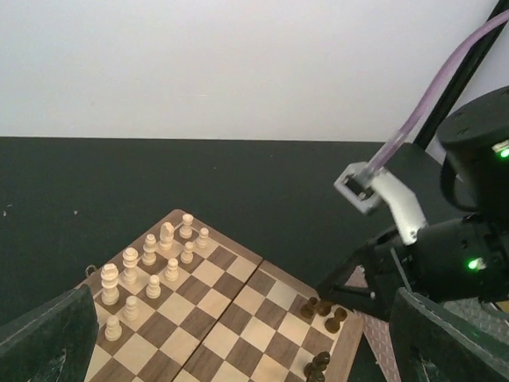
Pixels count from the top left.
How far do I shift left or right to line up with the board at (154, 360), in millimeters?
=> 86 to the left
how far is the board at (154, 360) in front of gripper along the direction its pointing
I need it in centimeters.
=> 15.0
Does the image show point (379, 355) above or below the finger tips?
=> below
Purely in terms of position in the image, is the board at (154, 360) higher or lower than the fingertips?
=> lower
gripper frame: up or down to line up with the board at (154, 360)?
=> down
